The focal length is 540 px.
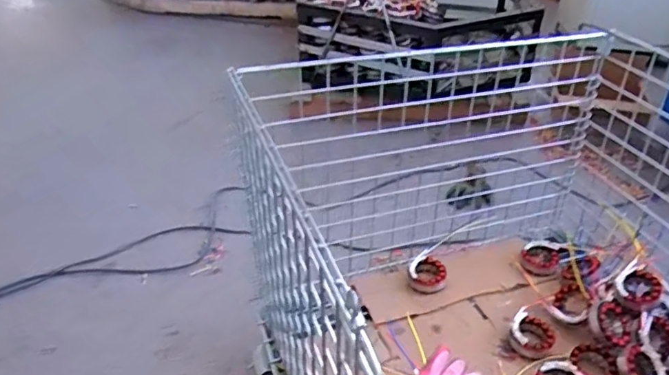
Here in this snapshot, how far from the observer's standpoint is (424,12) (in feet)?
6.354

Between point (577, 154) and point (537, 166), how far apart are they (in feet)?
0.322

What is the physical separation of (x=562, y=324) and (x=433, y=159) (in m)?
0.412

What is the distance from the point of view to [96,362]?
1199mm

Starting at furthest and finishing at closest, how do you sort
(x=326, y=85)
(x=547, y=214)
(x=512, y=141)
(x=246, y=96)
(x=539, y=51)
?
(x=547, y=214) > (x=512, y=141) > (x=539, y=51) > (x=326, y=85) > (x=246, y=96)

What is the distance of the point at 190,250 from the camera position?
1490mm

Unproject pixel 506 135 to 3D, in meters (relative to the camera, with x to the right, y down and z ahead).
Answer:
(0.370, -0.113, 1.133)

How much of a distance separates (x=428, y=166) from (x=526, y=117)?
0.771 feet

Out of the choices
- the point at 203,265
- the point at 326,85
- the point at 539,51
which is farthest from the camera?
the point at 203,265

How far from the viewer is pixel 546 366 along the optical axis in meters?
0.923

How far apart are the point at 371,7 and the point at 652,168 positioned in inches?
44.89

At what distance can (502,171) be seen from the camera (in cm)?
118.0

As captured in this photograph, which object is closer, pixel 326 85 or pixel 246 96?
pixel 246 96

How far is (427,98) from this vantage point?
101.0 centimetres

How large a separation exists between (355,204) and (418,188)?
0.138m

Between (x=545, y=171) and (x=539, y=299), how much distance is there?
30.5 cm

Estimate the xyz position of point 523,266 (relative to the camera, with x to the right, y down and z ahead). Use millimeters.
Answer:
(424, 177, 1181)

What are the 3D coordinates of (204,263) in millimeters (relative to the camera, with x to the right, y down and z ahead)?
(-331, 195, 1422)

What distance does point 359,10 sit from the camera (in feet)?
6.076

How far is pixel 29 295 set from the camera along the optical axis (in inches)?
53.12

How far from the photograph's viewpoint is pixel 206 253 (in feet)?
4.751

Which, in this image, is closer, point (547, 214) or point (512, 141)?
point (512, 141)

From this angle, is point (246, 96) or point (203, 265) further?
point (203, 265)
